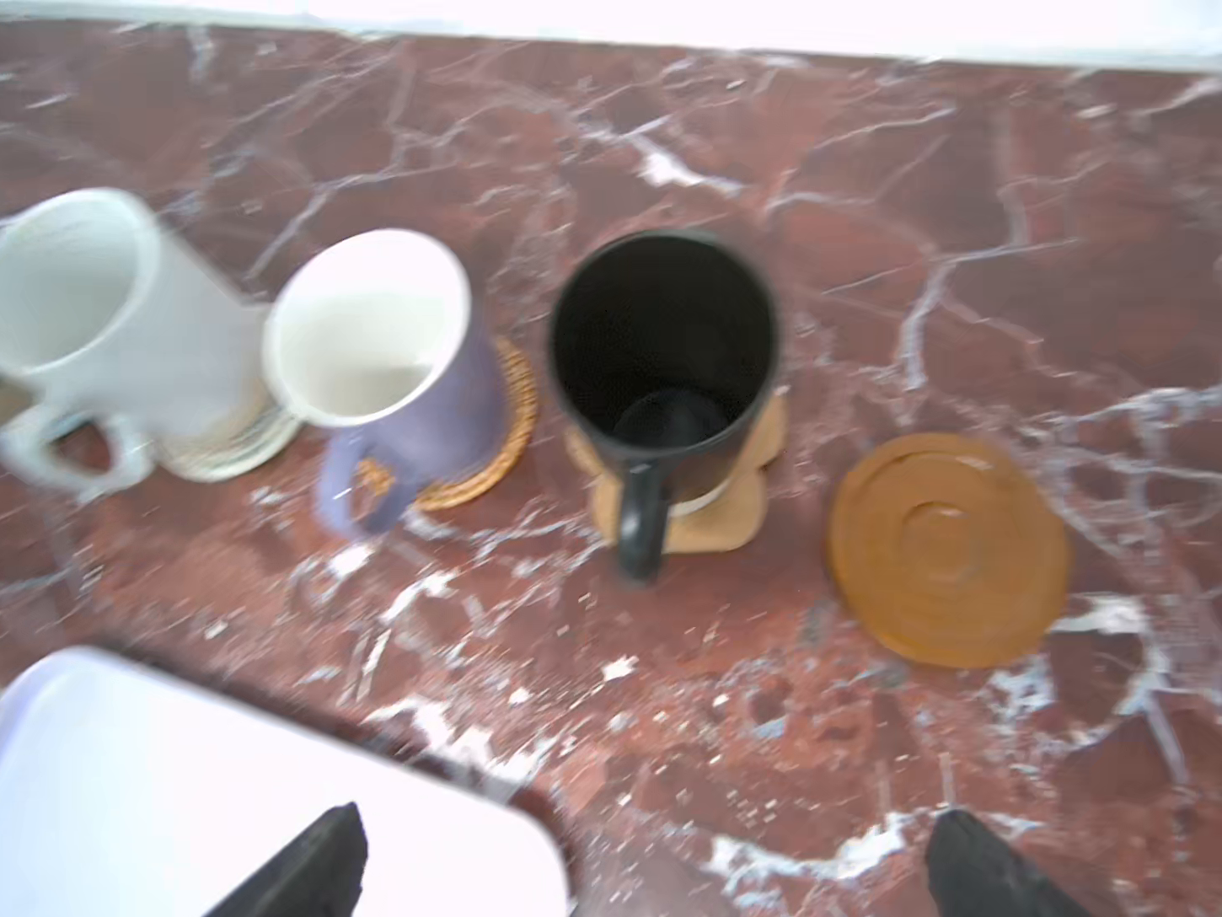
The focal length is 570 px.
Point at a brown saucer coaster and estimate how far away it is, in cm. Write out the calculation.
Position in the image: (948, 546)
Edge pixels: (826, 551), (1069, 551)
Size in pixels = 1069 - 826 = 243 px
Real size ~ 11.2 cm
Depth = focal length * real size / size in pixels = 570 * 11.2 / 243 = 26.3 cm
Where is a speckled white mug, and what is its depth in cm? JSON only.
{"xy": [78, 297], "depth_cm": 29.3}
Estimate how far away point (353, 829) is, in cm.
9.0
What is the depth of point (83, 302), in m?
0.296
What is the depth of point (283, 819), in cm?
27.3
